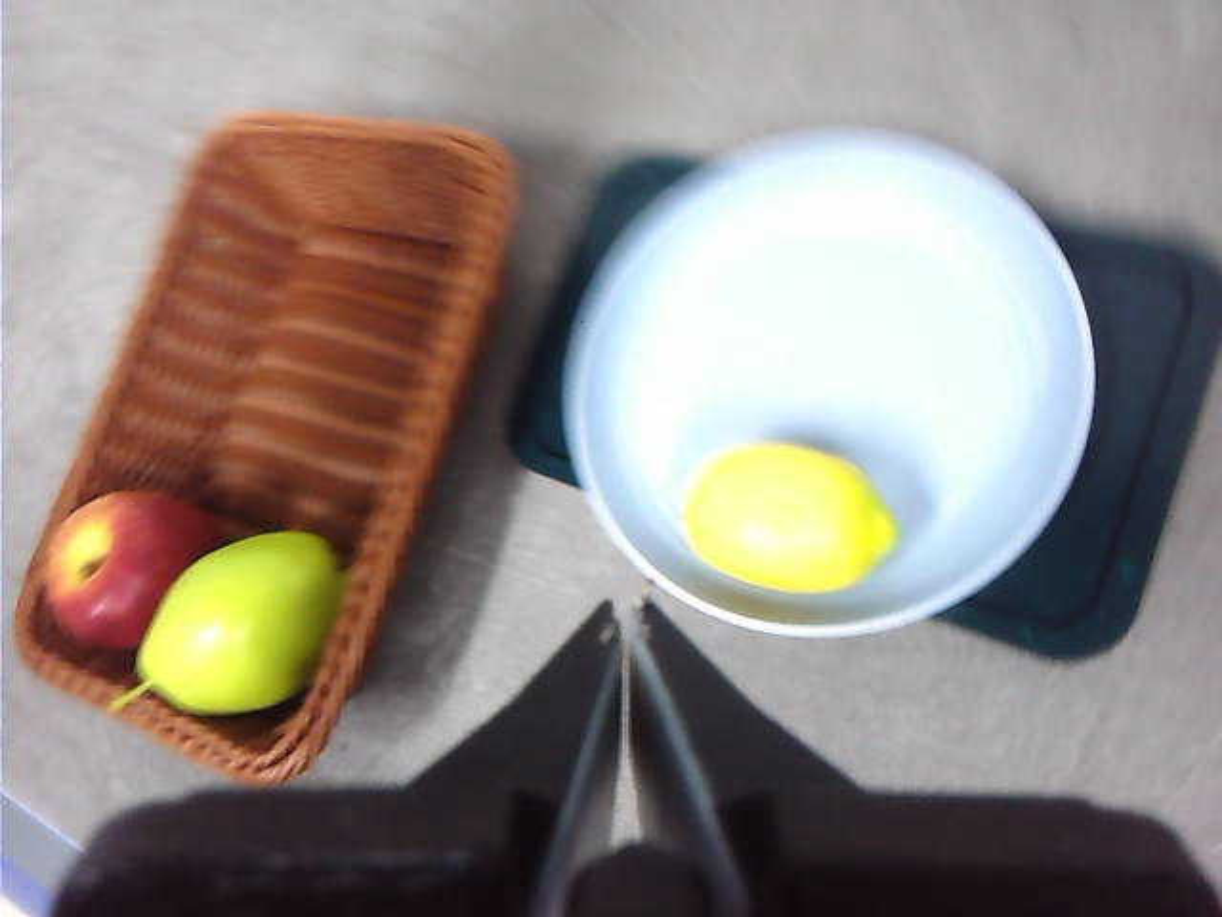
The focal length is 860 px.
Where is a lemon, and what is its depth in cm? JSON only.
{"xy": [787, 514], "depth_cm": 29.4}
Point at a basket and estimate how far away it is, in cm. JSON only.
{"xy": [306, 327], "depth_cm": 45.6}
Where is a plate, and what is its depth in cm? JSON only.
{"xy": [841, 249], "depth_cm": 35.9}
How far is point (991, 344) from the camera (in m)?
0.329
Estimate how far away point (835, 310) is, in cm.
35.9
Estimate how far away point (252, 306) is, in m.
0.460
